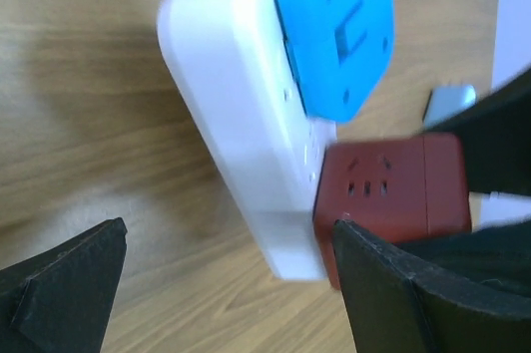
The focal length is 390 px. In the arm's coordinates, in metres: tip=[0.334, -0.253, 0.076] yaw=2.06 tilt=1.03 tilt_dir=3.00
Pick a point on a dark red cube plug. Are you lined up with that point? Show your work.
Dark red cube plug: at (402, 188)
Spot straight below the gripper: (142, 206)
Error right in the image ≈ 0.046 m
Error up in the image ≈ 0.015 m
Image right, in the arm's axes = (cos(yaw), sin(yaw)) = (cos(2.06), sin(2.06)) = (-0.470, 0.883)
Image up, in the arm's axes = (-sin(yaw), cos(yaw)) = (-0.883, -0.470)
Move = error right × image right + error up × image up = 0.046 × (-0.470, 0.883) + 0.015 × (-0.883, -0.470) = (-0.035, 0.034) m
Target = tip + move = (0.334, -0.253) + (-0.035, 0.034) = (0.299, -0.219) m
Length of the move = √((-0.035)² + 0.034²) = 0.049 m
Lined up (within 0.02 m)? 0.049 ≥ 0.02, so no
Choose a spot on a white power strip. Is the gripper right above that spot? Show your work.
White power strip: at (220, 35)
Spot straight below the gripper: (142, 206)
Error right in the image ≈ -0.025 m, ignoring height (the point only appears right of the landing spot because of the viewpoint)
Error up in the image ≈ 0.062 m
Image right, in the arm's axes = (cos(yaw), sin(yaw)) = (cos(2.06), sin(2.06)) = (-0.470, 0.883)
Image up, in the arm's axes = (-sin(yaw), cos(yaw)) = (-0.883, -0.470)
Move = error right × image right + error up × image up = -0.025 × (-0.470, 0.883) + 0.062 × (-0.883, -0.470) = (-0.043, -0.051) m
Target = tip + move = (0.334, -0.253) + (-0.043, -0.051) = (0.291, -0.304) m
Length of the move = √((-0.043)² + (-0.051)²) = 0.067 m
Lined up (within 0.02 m)? 0.067 ≥ 0.02, so no
